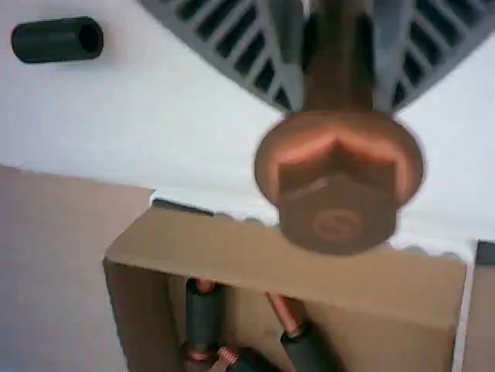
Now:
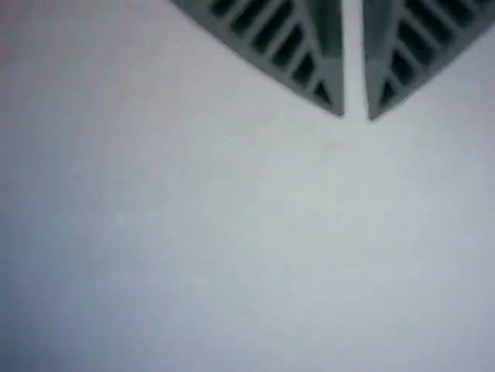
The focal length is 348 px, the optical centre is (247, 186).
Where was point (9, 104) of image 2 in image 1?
out of view
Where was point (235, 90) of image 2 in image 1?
[172, 172]
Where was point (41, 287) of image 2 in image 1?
out of view
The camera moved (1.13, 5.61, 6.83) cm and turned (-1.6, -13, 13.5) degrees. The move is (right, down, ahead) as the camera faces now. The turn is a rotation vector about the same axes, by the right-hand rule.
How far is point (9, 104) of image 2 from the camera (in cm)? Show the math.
In image 1: out of view, so can't triangulate
Depth by eye ≈ 23.4 cm
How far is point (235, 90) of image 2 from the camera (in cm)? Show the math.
In image 1: (172, 172)
Lens distortion: small
With the camera's turn undone = (172, 172) rotated by (1.6, 13, -13.5) degrees = (249, 171)
Parallax in y = 171 - 90 = 81 px
Pixels from centre = 171 - 186 = -15 px
Depth = (focal length · move down - pixels from centre · move ahead) / parallax = (348 · 5.61 - (-15) · 6.83) / 81 = (1952.28 - (-102.45)) / 81 = 2054.73 / 81 = 25.4 cm
